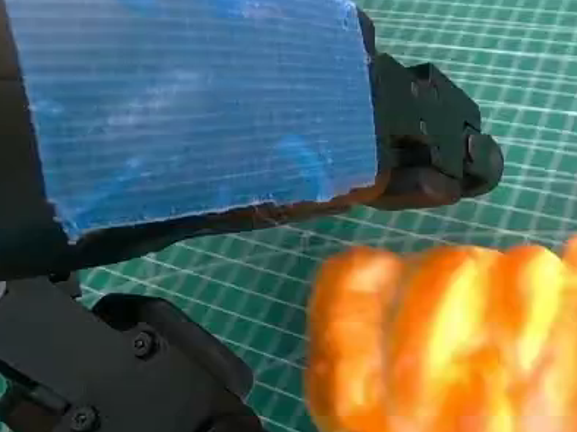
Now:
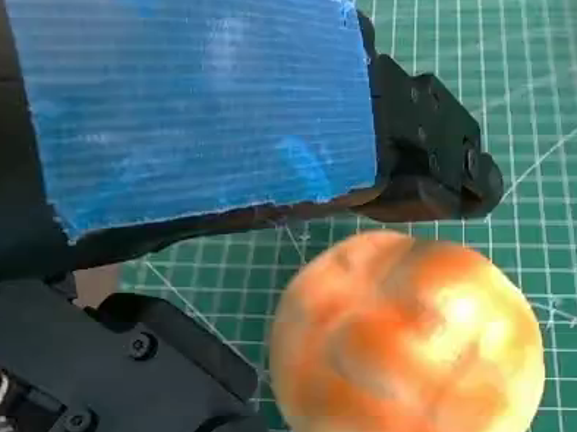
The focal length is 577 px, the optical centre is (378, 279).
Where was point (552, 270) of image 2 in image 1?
out of view
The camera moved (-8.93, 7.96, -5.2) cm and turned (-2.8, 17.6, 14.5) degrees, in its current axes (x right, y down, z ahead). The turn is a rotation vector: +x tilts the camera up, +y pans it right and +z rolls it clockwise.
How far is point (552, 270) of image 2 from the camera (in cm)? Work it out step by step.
Same point in image 1: out of view, so can't triangulate
Estimated depth ~ 19.9 cm
